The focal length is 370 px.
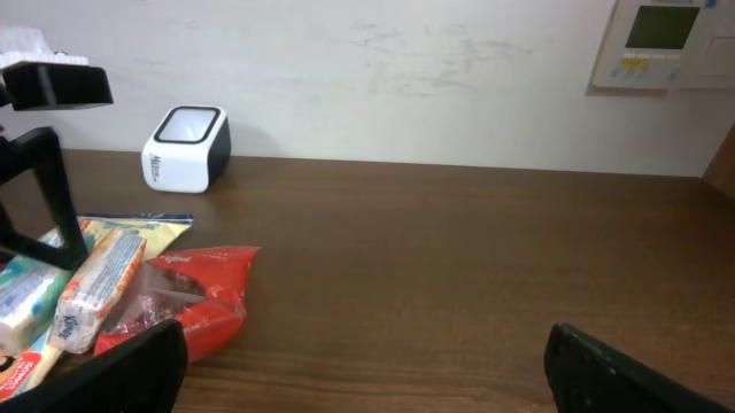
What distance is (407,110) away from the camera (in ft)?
1.96

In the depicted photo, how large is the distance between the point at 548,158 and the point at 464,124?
6.43 inches

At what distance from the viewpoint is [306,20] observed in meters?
0.54

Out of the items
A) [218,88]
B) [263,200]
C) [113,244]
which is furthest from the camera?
[218,88]

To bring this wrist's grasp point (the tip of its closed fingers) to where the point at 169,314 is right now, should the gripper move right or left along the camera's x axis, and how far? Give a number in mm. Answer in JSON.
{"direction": "left", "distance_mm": 141}

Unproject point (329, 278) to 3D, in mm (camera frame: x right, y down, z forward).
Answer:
(-35, 73, 371)

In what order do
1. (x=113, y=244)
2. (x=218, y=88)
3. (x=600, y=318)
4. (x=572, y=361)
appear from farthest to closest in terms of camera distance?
(x=218, y=88) > (x=600, y=318) > (x=113, y=244) > (x=572, y=361)

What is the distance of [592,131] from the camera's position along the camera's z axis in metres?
0.61

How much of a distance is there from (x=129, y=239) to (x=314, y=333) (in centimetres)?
18.5

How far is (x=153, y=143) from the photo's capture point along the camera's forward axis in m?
0.50

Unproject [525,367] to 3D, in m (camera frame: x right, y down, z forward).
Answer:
(0.125, 0.127, 0.288)

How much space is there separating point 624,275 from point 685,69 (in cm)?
39.5

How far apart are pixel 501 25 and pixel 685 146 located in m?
0.39

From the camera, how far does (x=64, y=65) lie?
228mm

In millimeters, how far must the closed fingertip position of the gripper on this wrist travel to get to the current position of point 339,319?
240

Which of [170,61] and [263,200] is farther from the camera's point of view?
[170,61]

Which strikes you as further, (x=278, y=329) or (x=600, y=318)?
(x=600, y=318)

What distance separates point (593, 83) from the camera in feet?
1.88

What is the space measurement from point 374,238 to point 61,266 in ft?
0.94

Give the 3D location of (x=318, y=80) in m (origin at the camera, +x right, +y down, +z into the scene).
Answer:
(-0.070, -0.192, 0.575)

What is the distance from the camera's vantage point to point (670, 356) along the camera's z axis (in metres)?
0.30

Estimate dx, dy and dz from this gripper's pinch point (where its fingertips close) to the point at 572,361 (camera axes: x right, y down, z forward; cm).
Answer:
(4.7, 0.0, -1.2)

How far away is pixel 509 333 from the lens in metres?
0.32

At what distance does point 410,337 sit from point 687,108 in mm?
618

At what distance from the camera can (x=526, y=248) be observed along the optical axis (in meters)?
0.43

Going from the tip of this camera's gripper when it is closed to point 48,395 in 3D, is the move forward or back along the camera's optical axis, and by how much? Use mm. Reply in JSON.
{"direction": "back", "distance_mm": 36}

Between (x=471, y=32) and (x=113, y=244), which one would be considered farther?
(x=471, y=32)
